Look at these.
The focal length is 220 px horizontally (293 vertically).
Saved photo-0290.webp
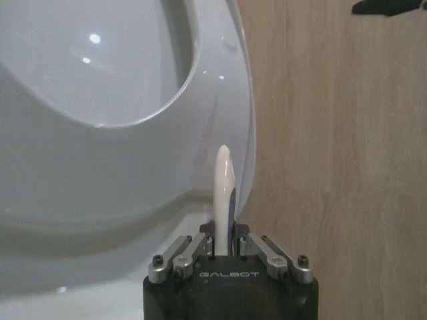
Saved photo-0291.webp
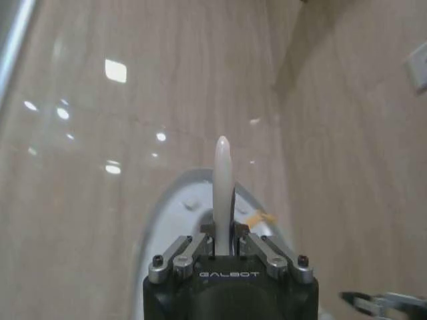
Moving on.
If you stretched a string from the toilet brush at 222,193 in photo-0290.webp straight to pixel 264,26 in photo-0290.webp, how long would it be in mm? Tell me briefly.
I'd say 678mm.
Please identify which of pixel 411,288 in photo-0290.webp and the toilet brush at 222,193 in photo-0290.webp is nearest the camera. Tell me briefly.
The toilet brush at 222,193 in photo-0290.webp sits closer.
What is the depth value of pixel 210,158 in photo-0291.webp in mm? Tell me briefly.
Pixel 210,158 in photo-0291.webp sits about 971mm away.
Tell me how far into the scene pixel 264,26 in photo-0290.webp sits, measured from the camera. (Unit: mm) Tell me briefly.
734mm.
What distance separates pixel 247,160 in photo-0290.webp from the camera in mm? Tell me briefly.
It's 267mm away.
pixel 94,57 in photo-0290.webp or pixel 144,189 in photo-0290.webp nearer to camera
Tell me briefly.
Going with pixel 144,189 in photo-0290.webp.
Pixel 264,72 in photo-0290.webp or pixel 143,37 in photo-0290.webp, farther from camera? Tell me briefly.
Pixel 264,72 in photo-0290.webp sits farther back.
